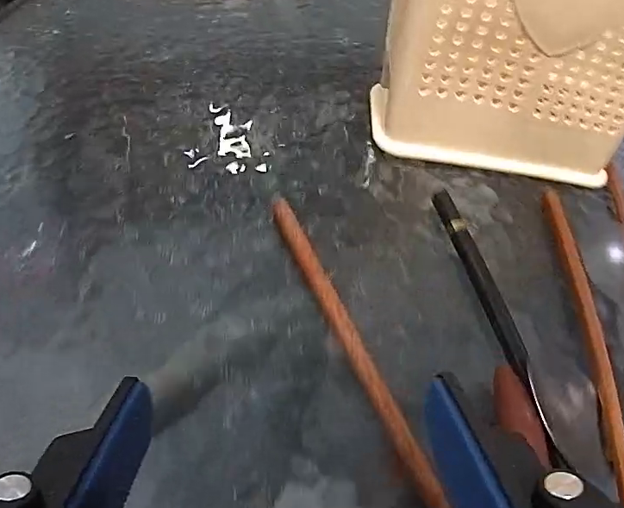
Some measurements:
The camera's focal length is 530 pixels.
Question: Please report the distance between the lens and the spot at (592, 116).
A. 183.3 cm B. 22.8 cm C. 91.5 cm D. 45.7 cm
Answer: B

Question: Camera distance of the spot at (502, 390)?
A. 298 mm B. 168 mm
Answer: B

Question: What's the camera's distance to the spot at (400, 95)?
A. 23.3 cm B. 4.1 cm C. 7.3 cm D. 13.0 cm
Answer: A

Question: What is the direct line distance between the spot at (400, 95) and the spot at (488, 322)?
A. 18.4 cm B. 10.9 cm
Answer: B

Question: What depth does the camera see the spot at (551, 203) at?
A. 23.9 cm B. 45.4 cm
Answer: A

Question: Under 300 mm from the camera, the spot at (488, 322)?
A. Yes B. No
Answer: A

